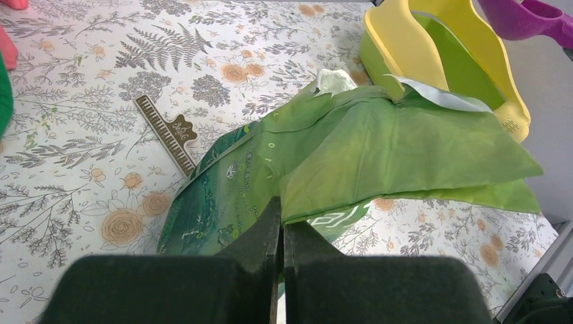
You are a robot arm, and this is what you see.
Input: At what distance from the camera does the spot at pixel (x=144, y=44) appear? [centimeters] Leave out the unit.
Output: 44
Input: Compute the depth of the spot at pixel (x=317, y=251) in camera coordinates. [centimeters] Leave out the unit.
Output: 8
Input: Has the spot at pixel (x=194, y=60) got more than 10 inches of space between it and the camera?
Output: yes
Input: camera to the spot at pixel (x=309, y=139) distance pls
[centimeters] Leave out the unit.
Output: 15
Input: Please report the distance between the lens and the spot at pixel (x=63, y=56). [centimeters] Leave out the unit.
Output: 38
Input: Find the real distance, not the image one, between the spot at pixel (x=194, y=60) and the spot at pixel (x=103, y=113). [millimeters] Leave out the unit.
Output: 163
